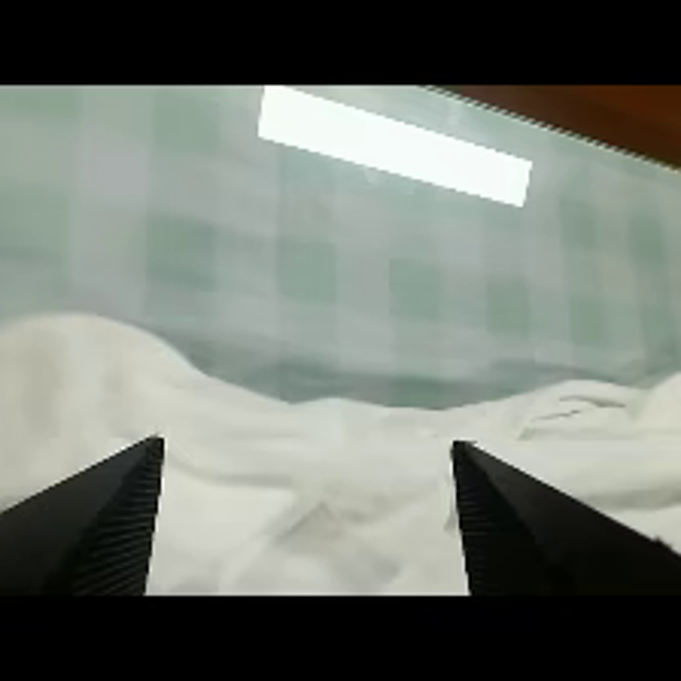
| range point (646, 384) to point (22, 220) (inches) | 17.6 |
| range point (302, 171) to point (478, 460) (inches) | 14.2 |
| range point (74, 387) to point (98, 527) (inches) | 11.0 |
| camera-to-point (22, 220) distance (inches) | 14.2 |
